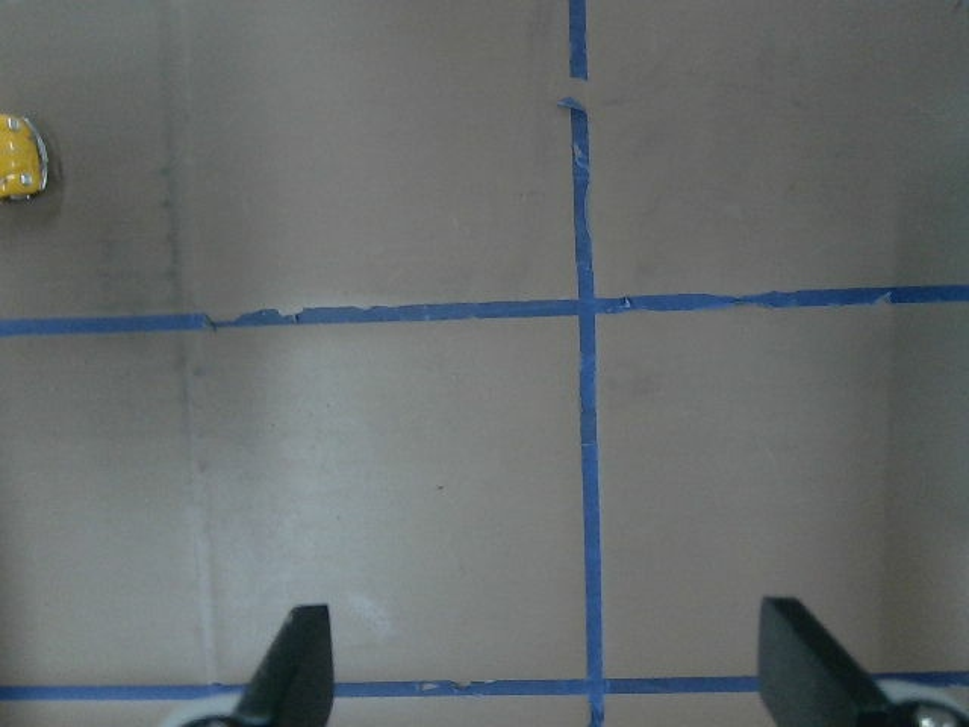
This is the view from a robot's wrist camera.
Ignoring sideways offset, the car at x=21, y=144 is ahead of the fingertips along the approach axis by 272 mm.
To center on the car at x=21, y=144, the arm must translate left.
